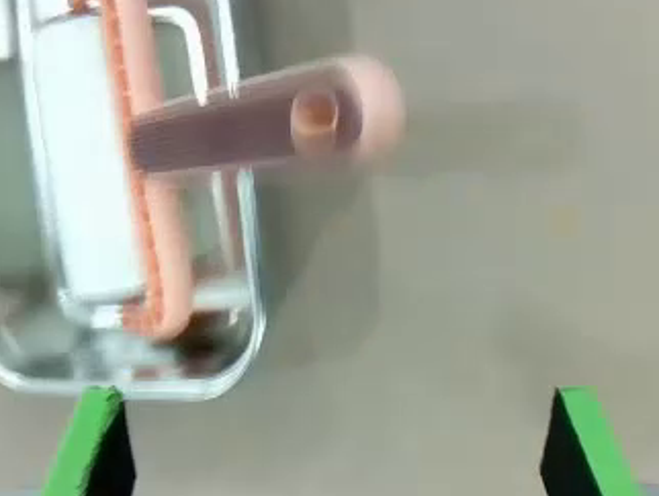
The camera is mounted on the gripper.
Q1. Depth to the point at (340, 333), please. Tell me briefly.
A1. Maybe 11.5 in.

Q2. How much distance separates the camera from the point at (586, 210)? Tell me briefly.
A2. Looks like 10.3 in.

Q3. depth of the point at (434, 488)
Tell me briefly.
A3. The camera is 11.7 in from the point at (434, 488).

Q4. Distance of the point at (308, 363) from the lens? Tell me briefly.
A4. Roughly 11.7 in from the viewpoint.

